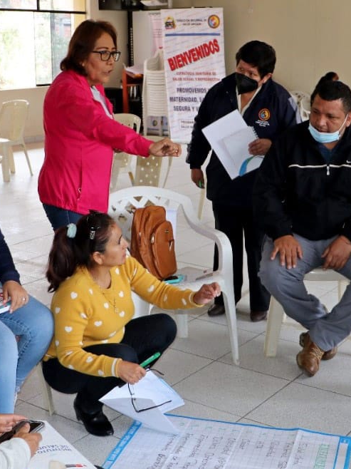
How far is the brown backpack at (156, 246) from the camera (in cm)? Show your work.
Edge pixels: (151, 204), (158, 279)
Physical size ≈ 31.9 cm
Size in the image = sqrt((158 - 151)^2 + (279 - 204)^2) = 75 px
Focal length ≈ 730 px
Distance from the camera = focal length * physical size / size in the image = 730 * 31.9 / 75 = 310.5 cm
